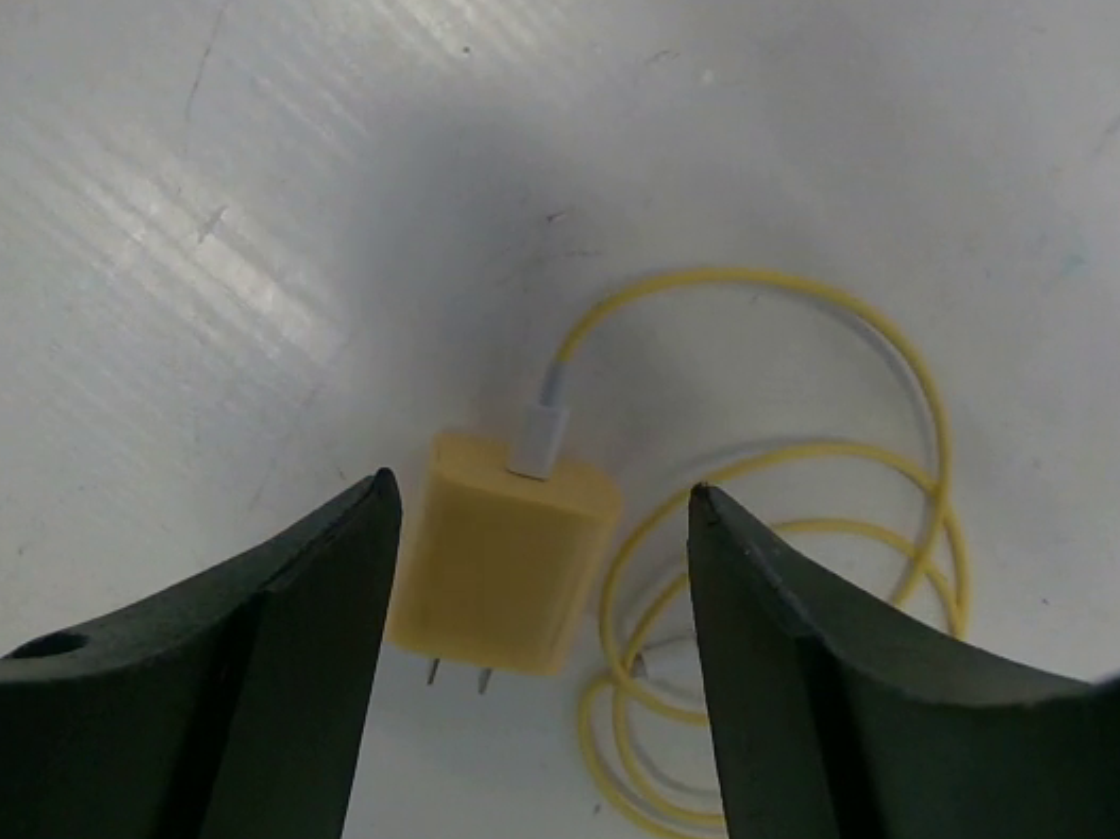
**How much jaw opening does the yellow plug require (inches)?**
About 1.6 inches

**What depth does the camera see the yellow plug at (inches)?**
About 6.9 inches

